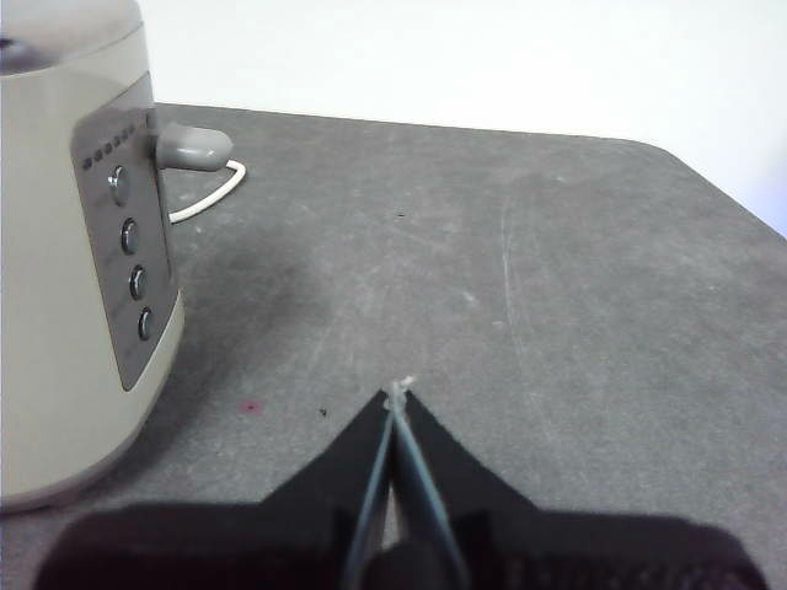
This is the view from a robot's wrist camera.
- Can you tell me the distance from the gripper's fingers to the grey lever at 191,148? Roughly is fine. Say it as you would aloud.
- Seventeen centimetres.
